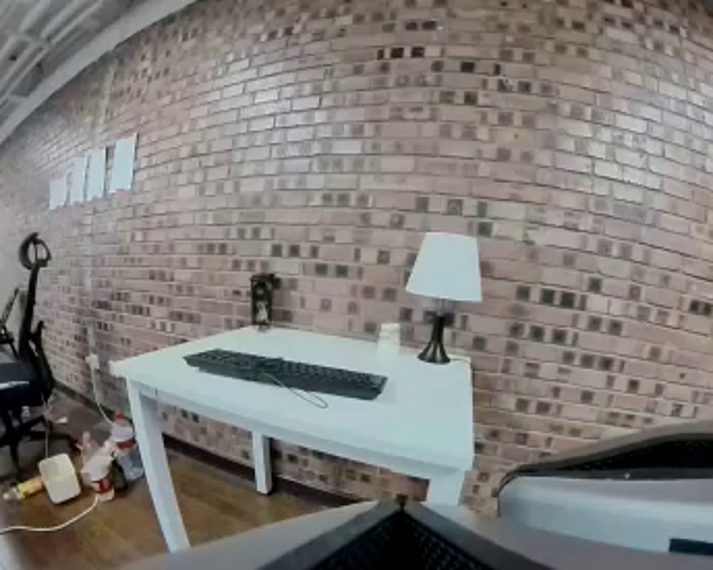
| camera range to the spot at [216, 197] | 1285 mm |
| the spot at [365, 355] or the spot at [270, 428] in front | the spot at [270, 428] |
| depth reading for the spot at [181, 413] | 1447 mm |
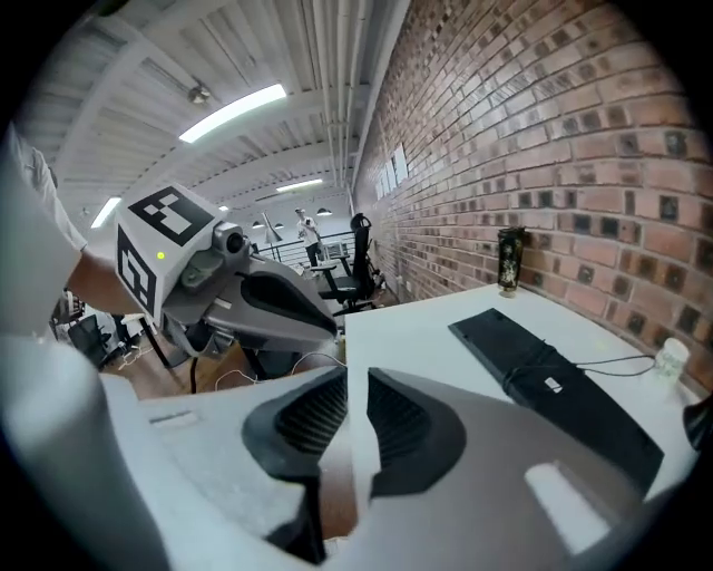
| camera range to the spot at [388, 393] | 85 mm |
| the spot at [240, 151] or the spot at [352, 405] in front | the spot at [352, 405] |
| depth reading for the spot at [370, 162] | 2216 mm |
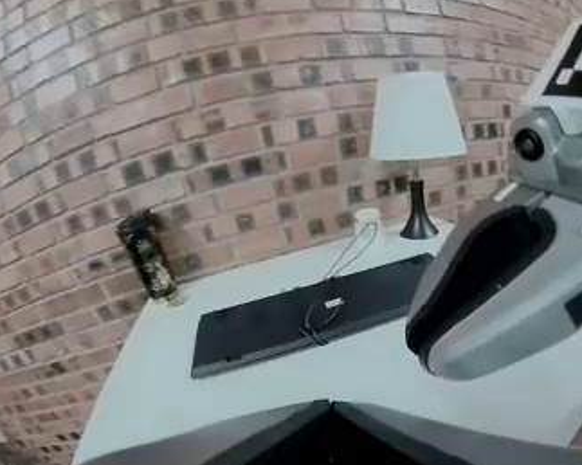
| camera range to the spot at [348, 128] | 655 mm |
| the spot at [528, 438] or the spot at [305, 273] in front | the spot at [528, 438] |
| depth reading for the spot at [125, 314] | 668 mm |
